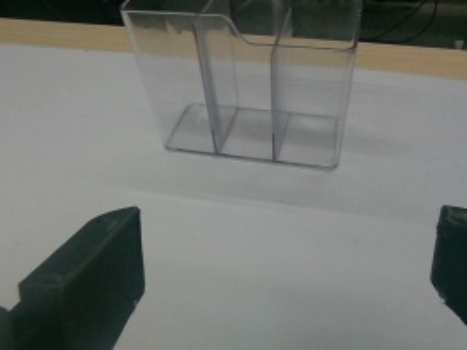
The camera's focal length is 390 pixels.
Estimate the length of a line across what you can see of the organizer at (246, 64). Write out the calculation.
Real size ~ 12.5 cm
Edges: (144, 80), (351, 80)
Size in pixels = 351 - 144 = 207 px
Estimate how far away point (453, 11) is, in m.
1.676
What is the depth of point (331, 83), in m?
0.209
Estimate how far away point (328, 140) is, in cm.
24.2
